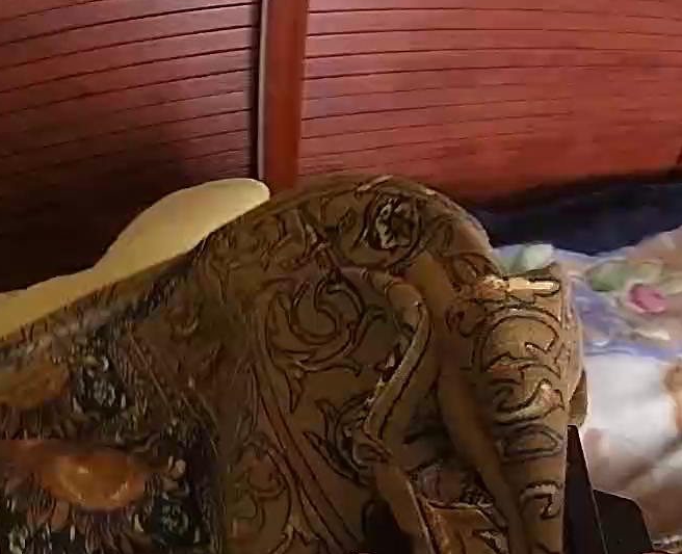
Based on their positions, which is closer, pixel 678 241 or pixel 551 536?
pixel 551 536

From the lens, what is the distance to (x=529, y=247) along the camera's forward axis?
2.141 feet

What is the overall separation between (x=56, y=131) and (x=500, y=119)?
1.668ft

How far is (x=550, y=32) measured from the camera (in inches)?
27.41

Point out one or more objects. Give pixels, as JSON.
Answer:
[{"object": "scarf", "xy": [302, 406]}]

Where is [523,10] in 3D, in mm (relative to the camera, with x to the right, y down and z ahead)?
(189, -297, 666)

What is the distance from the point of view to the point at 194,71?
60.6cm

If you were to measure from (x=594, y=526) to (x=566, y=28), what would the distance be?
73.3 cm

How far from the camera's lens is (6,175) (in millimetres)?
604

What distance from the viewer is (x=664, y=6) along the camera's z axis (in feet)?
2.33

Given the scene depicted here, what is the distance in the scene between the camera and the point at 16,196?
2.048 ft

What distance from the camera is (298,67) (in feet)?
2.08

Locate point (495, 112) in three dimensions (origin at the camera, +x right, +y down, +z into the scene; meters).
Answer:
(0.181, -0.199, 0.761)

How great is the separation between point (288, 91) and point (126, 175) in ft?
0.62

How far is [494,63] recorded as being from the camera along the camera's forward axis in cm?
70.7

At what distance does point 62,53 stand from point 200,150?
0.599 feet
